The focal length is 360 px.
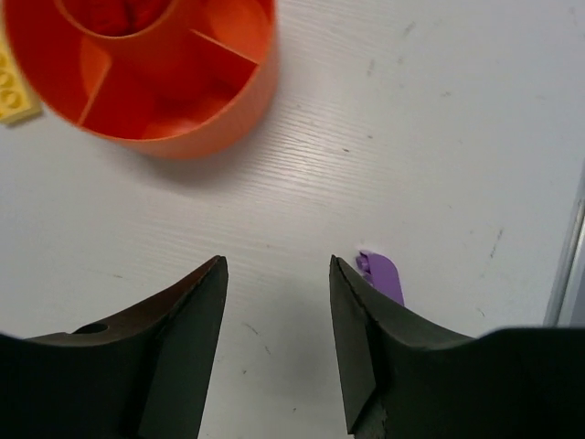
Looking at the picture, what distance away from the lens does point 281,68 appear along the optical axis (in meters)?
0.283

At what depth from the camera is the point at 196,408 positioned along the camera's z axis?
0.340 feet

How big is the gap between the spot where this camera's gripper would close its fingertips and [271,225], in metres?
0.138

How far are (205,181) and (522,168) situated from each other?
0.837ft

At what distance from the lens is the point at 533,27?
0.284 meters

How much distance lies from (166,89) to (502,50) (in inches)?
10.26

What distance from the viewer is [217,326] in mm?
131

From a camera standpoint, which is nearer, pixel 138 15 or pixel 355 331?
pixel 355 331

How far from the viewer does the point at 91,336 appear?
6.7 centimetres

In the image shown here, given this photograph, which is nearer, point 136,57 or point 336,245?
point 136,57

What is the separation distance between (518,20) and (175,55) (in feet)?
0.888

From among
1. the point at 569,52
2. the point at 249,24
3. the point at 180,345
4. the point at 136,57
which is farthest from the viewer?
the point at 569,52

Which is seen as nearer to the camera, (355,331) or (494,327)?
(355,331)

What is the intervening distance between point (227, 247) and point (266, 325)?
0.070m

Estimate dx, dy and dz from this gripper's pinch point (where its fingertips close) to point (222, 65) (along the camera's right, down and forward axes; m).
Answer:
(-0.036, -0.112, 0.064)

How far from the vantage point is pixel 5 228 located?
0.286 meters

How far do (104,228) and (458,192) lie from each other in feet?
0.938

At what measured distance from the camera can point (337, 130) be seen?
0.285 meters

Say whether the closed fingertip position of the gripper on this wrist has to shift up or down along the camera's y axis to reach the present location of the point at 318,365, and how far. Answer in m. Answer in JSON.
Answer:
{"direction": "down", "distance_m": 0.097}

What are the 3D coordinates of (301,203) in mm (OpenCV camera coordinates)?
(7, -17, 286)

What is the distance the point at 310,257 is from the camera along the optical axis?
28.7cm

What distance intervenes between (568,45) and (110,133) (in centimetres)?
35.1

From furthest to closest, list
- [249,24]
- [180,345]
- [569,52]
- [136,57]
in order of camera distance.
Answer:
[569,52], [249,24], [136,57], [180,345]

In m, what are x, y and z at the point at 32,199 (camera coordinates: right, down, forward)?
(-0.210, -0.020, 0.286)

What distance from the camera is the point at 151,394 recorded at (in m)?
0.070

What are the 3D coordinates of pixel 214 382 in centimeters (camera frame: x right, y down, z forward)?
(-6.4, 12.8, 28.9)

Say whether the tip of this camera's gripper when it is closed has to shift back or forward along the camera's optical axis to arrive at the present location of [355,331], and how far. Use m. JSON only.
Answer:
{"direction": "back", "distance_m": 0.058}
